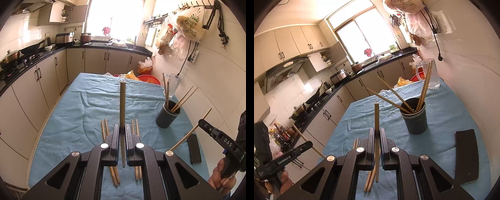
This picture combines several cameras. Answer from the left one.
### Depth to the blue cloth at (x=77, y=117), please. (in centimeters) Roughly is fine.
~33 centimeters

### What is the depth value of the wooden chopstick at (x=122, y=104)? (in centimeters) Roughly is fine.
~10 centimeters

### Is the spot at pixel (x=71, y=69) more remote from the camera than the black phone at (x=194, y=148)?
yep

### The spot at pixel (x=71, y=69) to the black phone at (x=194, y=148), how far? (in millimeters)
~1884 millimeters

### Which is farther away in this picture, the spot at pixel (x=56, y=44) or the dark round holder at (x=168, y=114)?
the spot at pixel (x=56, y=44)

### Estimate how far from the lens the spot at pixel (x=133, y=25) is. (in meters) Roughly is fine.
~1.46 meters

